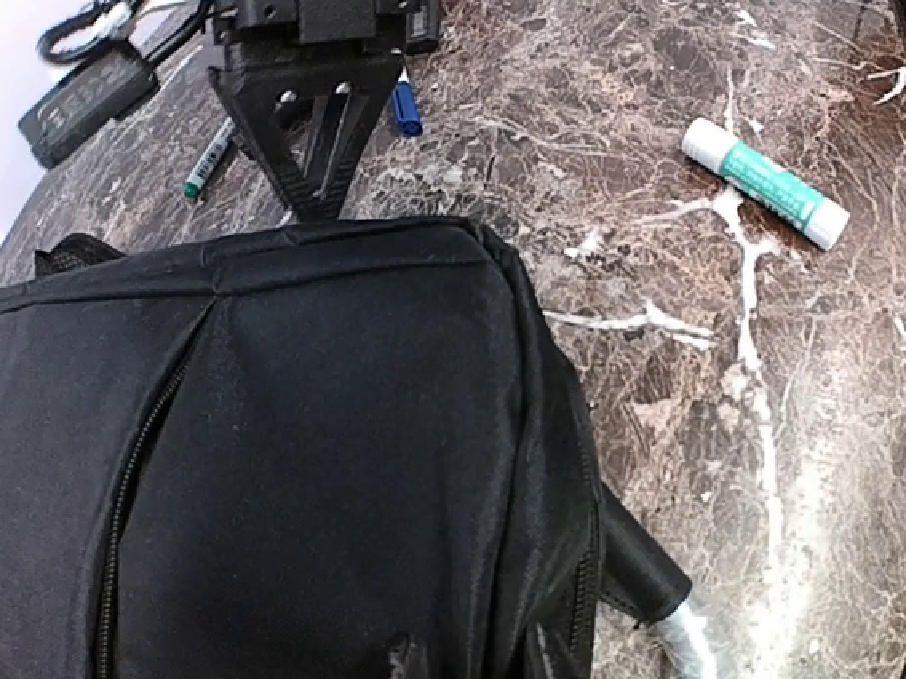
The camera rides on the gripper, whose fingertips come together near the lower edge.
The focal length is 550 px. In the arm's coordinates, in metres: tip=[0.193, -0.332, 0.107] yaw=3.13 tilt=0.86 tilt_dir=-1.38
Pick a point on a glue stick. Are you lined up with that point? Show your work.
Glue stick: pixel (762, 182)
Going straight down, the gripper lands at: (474, 652)
Error right in the picture ~ 0.112 m
Error up in the picture ~ 0.162 m
Picture right, in the arm's axes = (cos(yaw), sin(yaw)) = (cos(3.13), sin(3.13)) = (-1.000, 0.012)
Picture up, in the arm's axes = (-sin(yaw), cos(yaw)) = (-0.012, -1.000)
Move = error right * picture right + error up * picture up = 0.112 * (-1.000, 0.012) + 0.162 * (-0.012, -1.000) = (-0.114, -0.161) m
Goal = tip + move = (0.193, -0.332) + (-0.114, -0.161) = (0.079, -0.493) m
Distance to move = sqrt((-0.114)**2 + (-0.161)**2) = 0.197 m
Lined up (within 0.02 m)? 0.197 >= 0.02, so no
